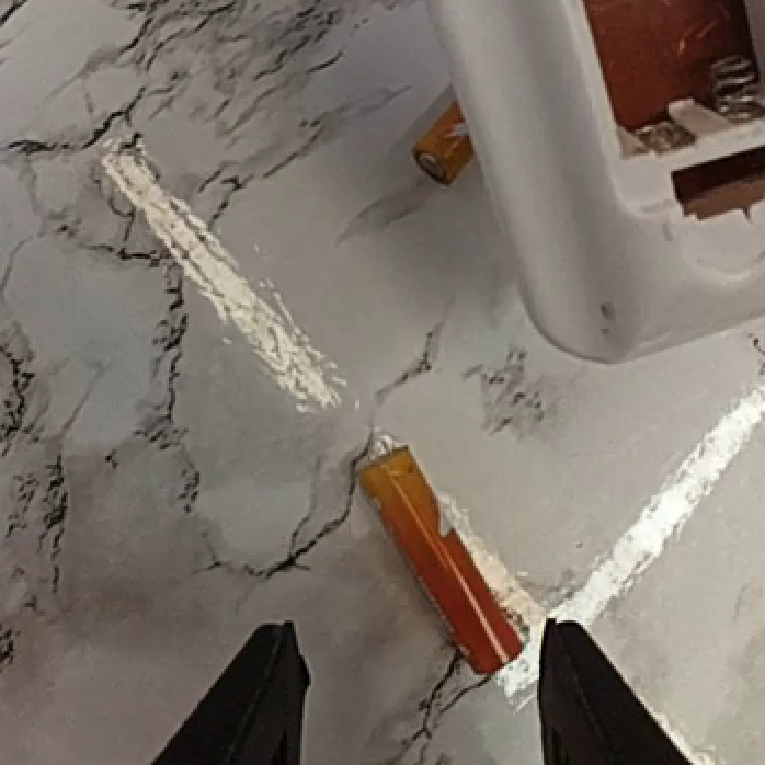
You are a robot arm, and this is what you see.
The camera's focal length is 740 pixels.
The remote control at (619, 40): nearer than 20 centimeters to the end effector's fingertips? yes
